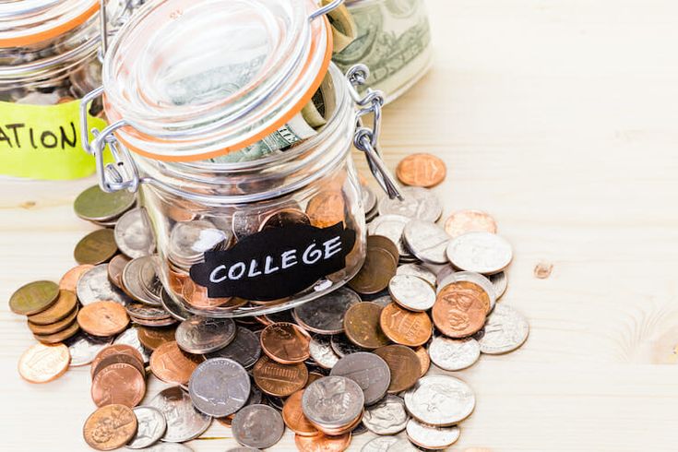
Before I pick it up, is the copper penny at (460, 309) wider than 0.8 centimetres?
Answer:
Yes.
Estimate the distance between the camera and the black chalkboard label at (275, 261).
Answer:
46.9 centimetres.
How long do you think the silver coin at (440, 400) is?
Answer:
2.4 centimetres.
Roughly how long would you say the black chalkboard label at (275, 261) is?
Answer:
5.6 centimetres.
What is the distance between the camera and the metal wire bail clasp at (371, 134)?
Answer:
48.5 centimetres.
